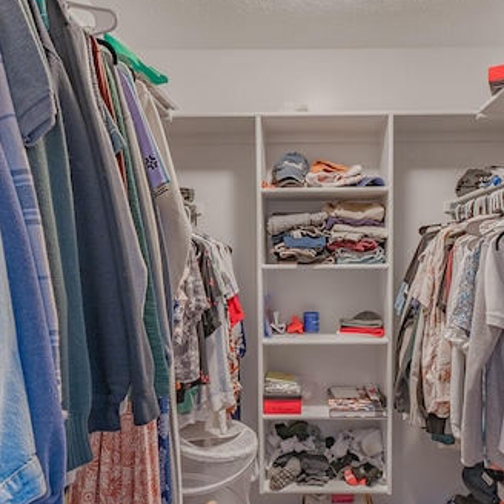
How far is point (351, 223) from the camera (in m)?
2.118
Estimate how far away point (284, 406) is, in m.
2.092
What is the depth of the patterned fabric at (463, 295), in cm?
144.5
